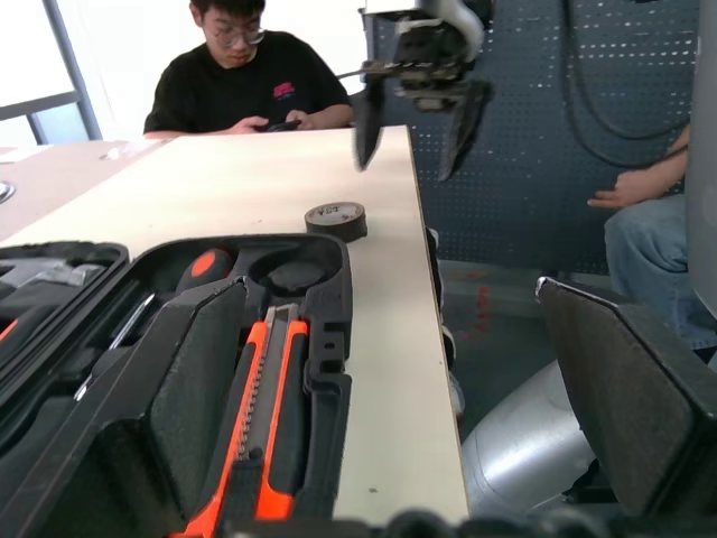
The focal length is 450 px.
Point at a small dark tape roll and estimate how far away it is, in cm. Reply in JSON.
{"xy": [342, 219], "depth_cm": 35.3}
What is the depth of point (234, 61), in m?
1.101
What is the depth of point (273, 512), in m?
0.141
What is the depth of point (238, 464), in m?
0.158
